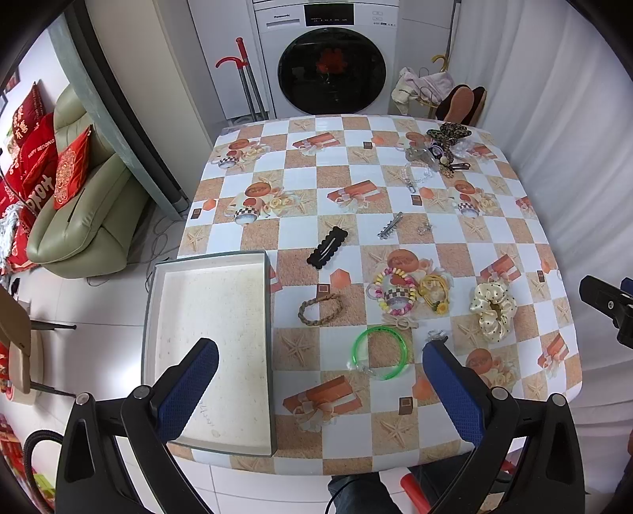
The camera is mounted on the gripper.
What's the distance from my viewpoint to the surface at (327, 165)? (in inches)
About 18.4 in.
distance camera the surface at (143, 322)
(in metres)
Close to 0.930 m.
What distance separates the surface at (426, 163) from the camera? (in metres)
That's 0.458 m.
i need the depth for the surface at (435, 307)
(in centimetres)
The surface at (435, 307) sits about 33.4 cm away.
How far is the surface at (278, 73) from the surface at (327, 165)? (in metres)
Straight line: 0.773 m.
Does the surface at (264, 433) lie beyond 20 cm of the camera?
Yes
